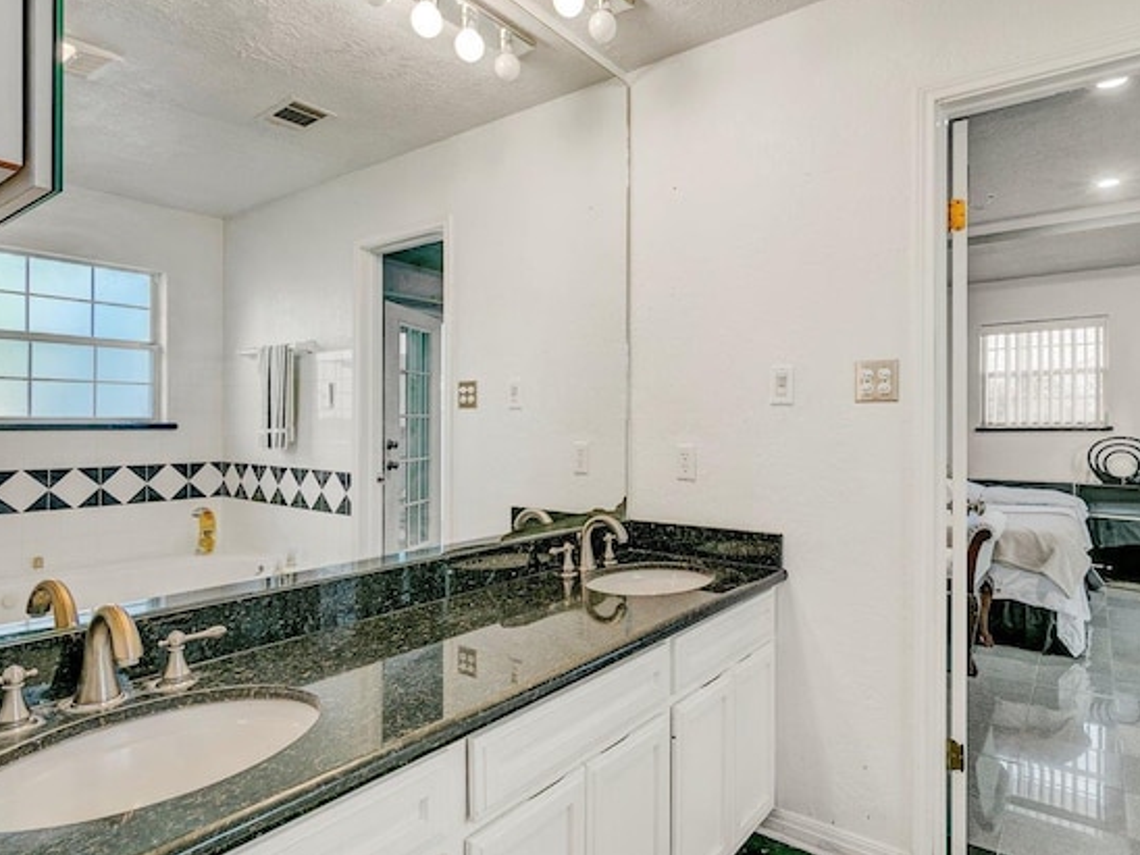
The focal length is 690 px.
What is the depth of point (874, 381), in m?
1.961
